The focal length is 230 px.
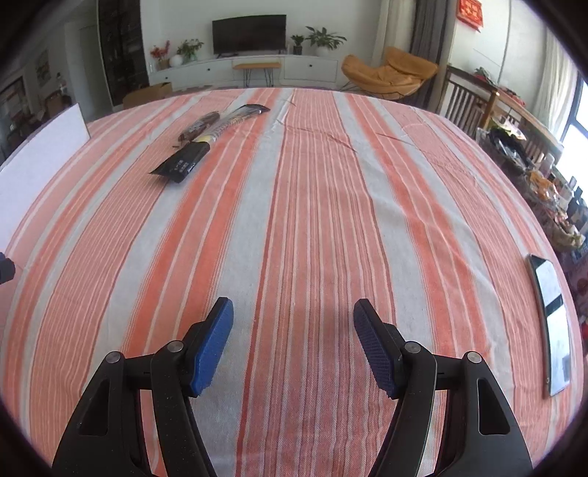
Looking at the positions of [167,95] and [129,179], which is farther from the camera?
[167,95]

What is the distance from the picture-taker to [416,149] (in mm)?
257

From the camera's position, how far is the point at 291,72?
1966 millimetres

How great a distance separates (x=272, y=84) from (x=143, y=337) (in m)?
2.688

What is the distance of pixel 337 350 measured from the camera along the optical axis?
11.2cm

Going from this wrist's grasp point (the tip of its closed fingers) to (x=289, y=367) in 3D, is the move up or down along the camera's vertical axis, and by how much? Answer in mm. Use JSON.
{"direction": "down", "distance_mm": 29}

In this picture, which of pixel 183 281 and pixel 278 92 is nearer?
pixel 183 281

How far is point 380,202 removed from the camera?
18.3cm

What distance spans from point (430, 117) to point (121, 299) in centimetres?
60.6

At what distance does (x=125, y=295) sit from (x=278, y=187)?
0.151 meters

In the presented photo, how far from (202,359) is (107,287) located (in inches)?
4.65

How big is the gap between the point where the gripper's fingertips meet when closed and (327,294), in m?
0.023

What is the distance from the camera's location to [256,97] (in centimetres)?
36.2

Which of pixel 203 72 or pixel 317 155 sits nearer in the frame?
pixel 317 155

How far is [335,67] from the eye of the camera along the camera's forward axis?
1.884 metres

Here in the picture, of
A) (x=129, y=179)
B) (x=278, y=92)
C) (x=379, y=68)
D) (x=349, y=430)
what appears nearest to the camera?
(x=349, y=430)

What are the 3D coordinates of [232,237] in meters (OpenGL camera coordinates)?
(-0.041, 0.004, -0.157)

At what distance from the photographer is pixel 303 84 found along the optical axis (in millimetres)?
2068

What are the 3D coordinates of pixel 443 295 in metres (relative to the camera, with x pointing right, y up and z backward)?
(0.109, -0.036, -0.129)

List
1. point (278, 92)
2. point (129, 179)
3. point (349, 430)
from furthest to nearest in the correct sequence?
1. point (278, 92)
2. point (129, 179)
3. point (349, 430)

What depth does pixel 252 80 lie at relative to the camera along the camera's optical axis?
6.604 feet

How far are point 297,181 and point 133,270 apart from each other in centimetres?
15.5

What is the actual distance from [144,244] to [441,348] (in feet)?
0.738

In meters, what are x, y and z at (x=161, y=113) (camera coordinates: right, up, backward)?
(-0.260, 0.264, -0.343)

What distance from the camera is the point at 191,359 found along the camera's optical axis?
0.221 feet

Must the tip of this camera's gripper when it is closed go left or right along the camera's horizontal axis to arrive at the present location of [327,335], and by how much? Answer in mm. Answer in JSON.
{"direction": "right", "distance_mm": 20}

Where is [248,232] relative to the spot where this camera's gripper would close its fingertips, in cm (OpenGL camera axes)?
(-3.0, 4.4, -3.0)
